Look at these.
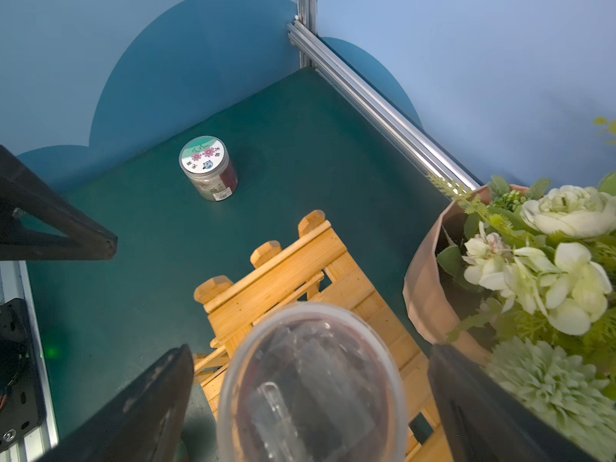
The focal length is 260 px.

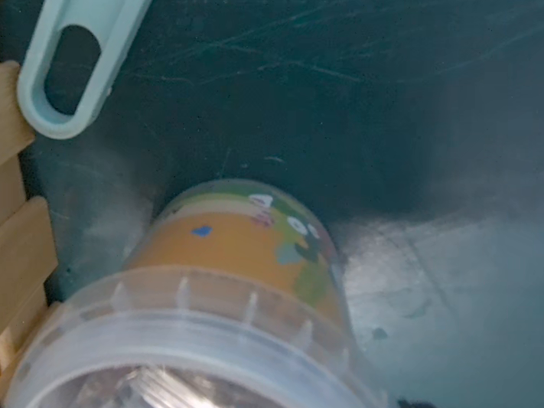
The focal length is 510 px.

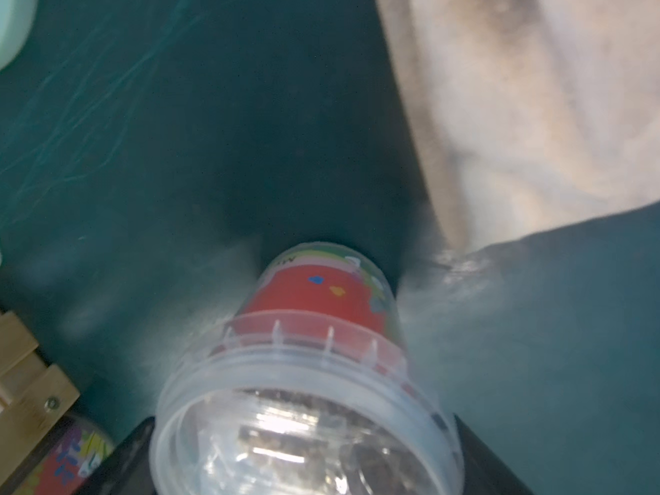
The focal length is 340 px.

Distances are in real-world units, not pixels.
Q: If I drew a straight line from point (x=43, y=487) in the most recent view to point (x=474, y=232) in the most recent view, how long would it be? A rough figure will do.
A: approximately 21 cm
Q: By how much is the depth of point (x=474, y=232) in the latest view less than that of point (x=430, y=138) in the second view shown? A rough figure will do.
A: 3 cm
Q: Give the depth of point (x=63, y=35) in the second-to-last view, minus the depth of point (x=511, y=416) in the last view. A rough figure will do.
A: -3 cm
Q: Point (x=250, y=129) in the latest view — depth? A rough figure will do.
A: approximately 11 cm
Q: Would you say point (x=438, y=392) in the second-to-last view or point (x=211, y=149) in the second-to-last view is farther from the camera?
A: point (x=438, y=392) in the second-to-last view
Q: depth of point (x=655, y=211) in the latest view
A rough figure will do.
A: approximately 12 cm
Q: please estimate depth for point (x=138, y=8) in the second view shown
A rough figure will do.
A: approximately 11 cm
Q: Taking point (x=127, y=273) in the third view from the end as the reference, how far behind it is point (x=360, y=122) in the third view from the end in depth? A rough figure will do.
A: approximately 12 cm
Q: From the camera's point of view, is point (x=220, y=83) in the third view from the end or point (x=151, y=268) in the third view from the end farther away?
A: point (x=220, y=83) in the third view from the end
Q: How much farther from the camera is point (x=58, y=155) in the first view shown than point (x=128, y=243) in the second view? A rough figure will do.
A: 36 cm
